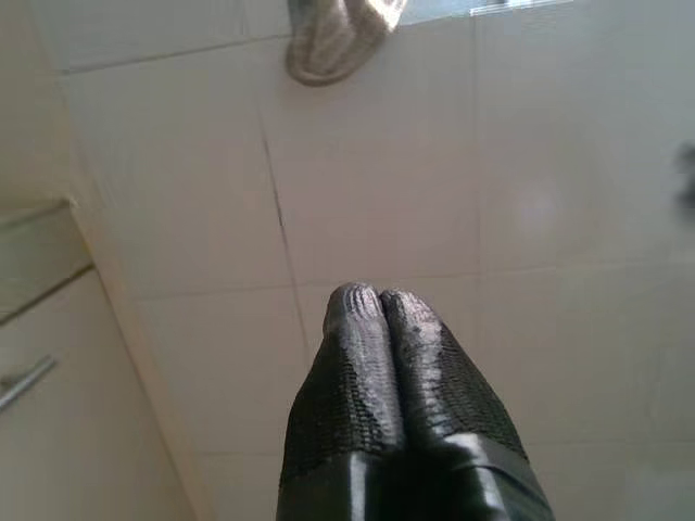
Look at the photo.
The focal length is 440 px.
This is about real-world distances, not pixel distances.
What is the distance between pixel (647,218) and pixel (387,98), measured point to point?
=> 0.277 meters
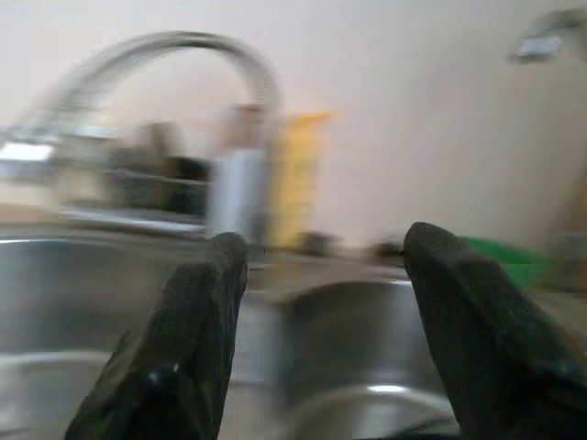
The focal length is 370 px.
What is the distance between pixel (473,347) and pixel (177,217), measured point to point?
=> 0.444 meters
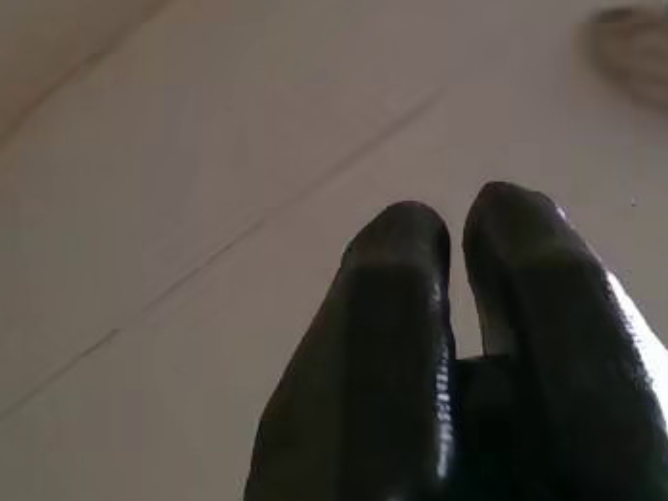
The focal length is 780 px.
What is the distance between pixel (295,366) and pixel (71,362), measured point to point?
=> 0.554 meters
